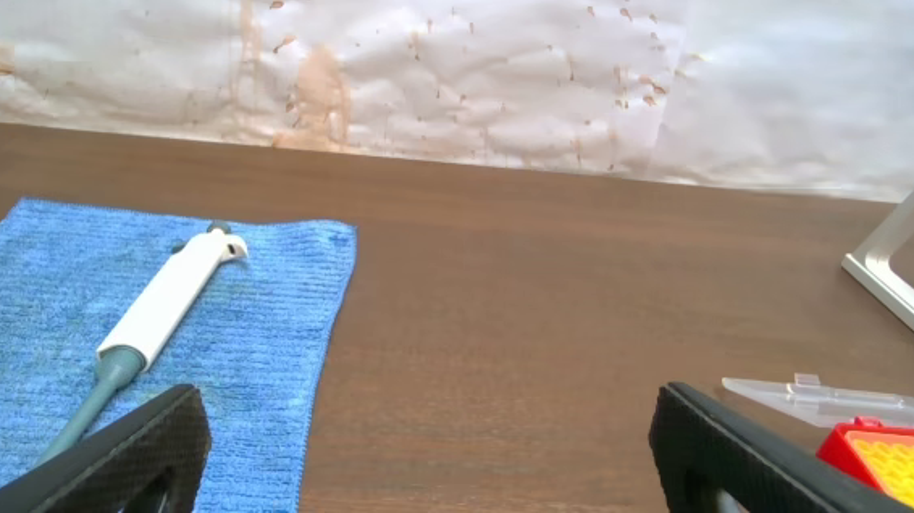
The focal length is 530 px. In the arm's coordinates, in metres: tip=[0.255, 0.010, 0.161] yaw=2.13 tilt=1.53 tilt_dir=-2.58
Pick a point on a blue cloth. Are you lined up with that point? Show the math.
Blue cloth: at (20, 302)
Spot straight below the gripper: below the picture
Gap right in the picture ≈ -0.267 m
Gap up in the picture ≈ 0.195 m
Picture right, in the arm's axes = (cos(yaw), sin(yaw)) = (cos(2.13), sin(2.13)) = (-0.531, 0.848)
Picture up, in the arm's axes = (-sin(yaw), cos(yaw)) = (-0.848, -0.531)
Move = gap right · picture right + gap up · picture up = -0.267 · (-0.531, 0.848) + 0.195 · (-0.848, -0.531) = (-0.024, -0.330) m
Goal = tip + move = (0.255, 0.010) + (-0.024, -0.330) = (0.231, -0.320) m
Length of the move = √((-0.024)² + (-0.330)²) = 0.331 m
Lined up (within 0.02 m)? 0.331 ≥ 0.02, so no
